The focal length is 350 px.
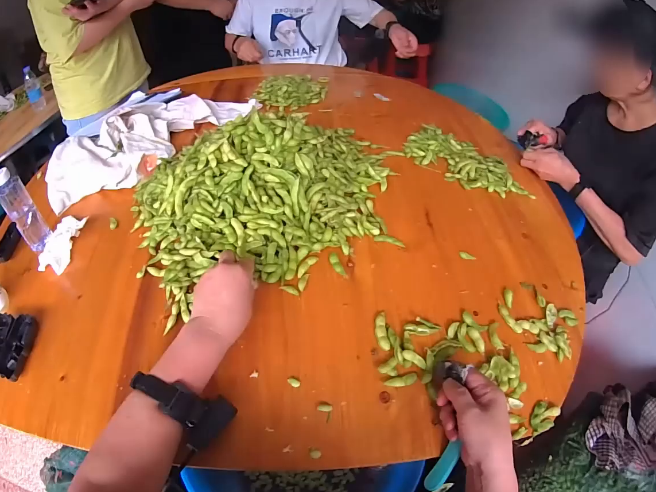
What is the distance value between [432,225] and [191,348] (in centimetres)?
43.0

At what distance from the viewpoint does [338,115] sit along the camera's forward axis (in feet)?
2.736

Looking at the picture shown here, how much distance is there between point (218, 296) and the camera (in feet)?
1.251

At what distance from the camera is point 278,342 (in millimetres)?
436

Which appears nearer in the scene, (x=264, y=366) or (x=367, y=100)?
(x=264, y=366)

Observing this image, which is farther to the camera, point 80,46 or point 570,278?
point 80,46

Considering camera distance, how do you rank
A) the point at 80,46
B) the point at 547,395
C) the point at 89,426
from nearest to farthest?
the point at 89,426
the point at 547,395
the point at 80,46

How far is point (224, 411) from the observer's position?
1.136 ft

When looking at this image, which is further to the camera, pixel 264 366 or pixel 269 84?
pixel 269 84

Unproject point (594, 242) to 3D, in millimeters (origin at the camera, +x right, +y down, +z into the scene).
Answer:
(700, -21, 734)

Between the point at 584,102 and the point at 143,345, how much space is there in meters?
1.169

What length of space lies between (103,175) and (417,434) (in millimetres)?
706

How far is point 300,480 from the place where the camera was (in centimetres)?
56.7

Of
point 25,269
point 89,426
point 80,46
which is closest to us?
point 89,426

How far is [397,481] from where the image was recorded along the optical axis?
1.622 ft

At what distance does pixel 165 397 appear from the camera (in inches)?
11.63

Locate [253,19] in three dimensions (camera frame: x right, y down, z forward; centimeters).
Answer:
(-28.1, -86.0, 111.4)

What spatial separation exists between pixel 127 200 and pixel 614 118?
110.8 centimetres

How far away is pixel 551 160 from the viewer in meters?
0.679

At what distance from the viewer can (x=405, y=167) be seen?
685mm

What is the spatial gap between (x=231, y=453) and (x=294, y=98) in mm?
817

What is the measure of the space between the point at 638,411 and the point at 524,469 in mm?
363

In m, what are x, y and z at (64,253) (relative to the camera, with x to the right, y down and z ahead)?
(-0.455, 0.006, 0.486)
